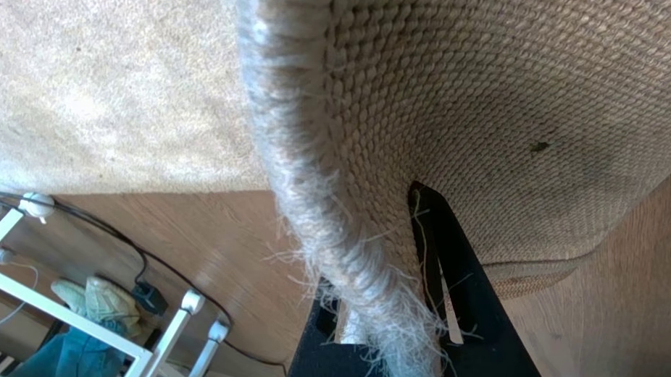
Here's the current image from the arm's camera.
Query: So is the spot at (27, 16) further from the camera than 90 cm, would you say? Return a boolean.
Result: False
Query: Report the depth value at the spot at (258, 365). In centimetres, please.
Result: It's about 138.8 cm away.
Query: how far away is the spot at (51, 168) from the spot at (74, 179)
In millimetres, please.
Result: Roughly 39 mm.
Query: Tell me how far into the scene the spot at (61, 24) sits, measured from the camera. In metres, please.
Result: Somewhere near 0.447 m.
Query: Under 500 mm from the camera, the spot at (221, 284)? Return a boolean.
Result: False
